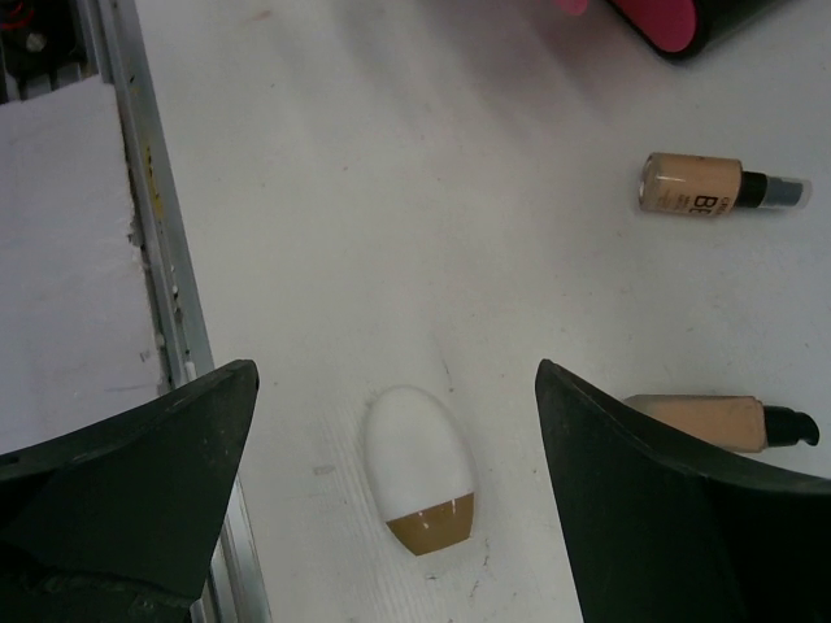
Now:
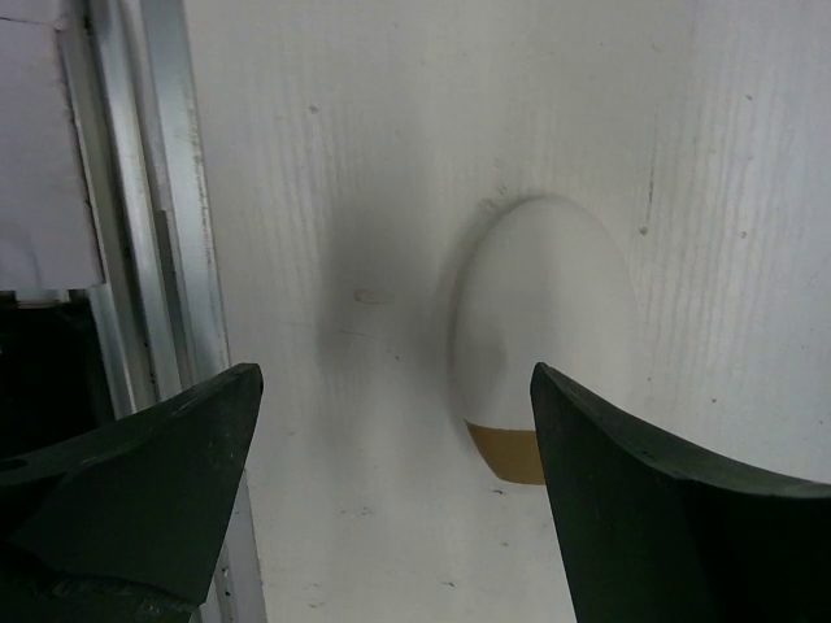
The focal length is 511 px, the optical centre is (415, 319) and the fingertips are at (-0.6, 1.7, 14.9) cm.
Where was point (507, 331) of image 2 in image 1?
[396, 462]
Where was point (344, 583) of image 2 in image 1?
out of view
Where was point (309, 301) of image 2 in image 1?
[291, 483]
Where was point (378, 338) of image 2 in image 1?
[332, 493]
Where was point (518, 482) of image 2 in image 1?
[428, 552]
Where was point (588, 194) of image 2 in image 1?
[416, 380]
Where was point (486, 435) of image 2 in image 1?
[399, 525]
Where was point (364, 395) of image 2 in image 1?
[332, 532]
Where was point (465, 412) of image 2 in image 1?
[383, 516]
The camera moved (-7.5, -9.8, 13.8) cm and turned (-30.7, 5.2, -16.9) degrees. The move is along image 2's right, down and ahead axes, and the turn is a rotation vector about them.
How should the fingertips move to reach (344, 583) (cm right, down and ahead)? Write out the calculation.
Match in image 1: out of view, so can't triangulate
Depth: about 22.5 cm
Right of the camera: about -3.2 cm
Down from the camera: about 11.8 cm
From the fingertips = (right, down, depth) - fingertips = (-3.2, 11.8, 22.5) - (-0.6, 1.7, 14.9) = (-2.6, 10.1, 7.6) cm
If I closed now, would that point be between the fingertips? no
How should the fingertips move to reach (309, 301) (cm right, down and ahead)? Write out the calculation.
Match in image 1: (291, 483)
Lens distortion: small
Without the rotation = (291, 483) rotated by (30.7, -5.2, 16.9) degrees = (239, 154)
Disparity in y = 154 - 301 = -147 px
Pixels from centre = 154 - 319 = -165 px
Depth = (focal length * move down - pixels from centre * move ahead) / disparity = (511 * (-9.8) - (-165) * 13.8) / (-147) = (-5007.8 - (-2277)) / (-147) = -2730.8 / (-147) = 18.6 cm
Right of the camera = (x - centre x) * depth / focal length = (309 - 415) * 18.6 / 511 = -3.9 cm
Down from the camera = (y - centre y) * depth / focal length = (301 - 319) * 18.6 / 511 = -0.7 cm
From the fingertips = (right, down, depth) - fingertips = (-3.9, -0.7, 18.6) - (-0.6, 1.7, 14.9) = (-3.3, -2.4, 3.7) cm
If I closed now, would that point be between the fingertips? no
